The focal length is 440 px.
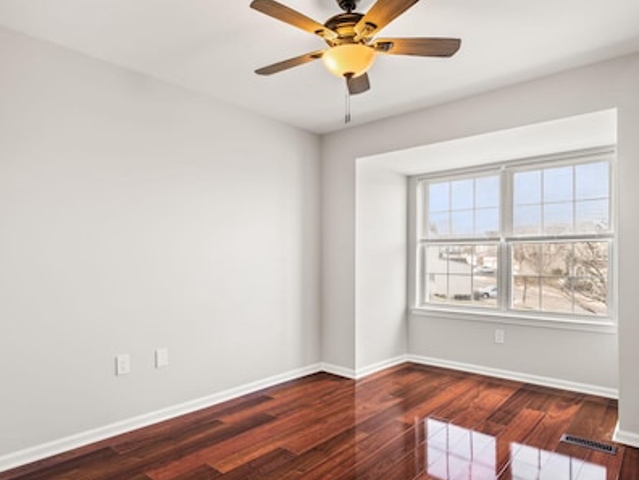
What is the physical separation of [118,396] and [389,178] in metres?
3.44

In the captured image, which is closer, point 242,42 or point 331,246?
point 242,42

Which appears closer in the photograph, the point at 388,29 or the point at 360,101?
the point at 388,29

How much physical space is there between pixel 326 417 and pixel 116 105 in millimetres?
2694

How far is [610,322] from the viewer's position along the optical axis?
3.91m

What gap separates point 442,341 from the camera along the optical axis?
482 cm

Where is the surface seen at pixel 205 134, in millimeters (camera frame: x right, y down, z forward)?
(-933, -851, 3565)

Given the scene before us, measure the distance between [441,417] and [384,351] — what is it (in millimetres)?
1474

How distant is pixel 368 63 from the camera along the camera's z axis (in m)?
2.35

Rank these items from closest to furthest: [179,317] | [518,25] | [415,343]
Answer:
[518,25] < [179,317] < [415,343]

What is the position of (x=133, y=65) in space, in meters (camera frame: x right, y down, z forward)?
(-1.29, -1.20, 3.01)

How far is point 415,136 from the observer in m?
4.01

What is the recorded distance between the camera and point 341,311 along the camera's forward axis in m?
4.47

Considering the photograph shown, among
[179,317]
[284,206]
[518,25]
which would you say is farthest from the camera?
[284,206]

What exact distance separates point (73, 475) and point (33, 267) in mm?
1218

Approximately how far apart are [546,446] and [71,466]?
2897mm

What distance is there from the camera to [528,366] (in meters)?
4.24

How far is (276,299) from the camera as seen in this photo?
13.6ft

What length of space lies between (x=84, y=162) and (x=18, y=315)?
1.03m

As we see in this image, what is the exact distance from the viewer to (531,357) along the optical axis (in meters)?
4.23

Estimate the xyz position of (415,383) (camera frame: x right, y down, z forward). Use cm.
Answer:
(90, 136, 416)

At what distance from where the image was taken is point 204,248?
352 cm

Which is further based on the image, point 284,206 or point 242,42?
point 284,206
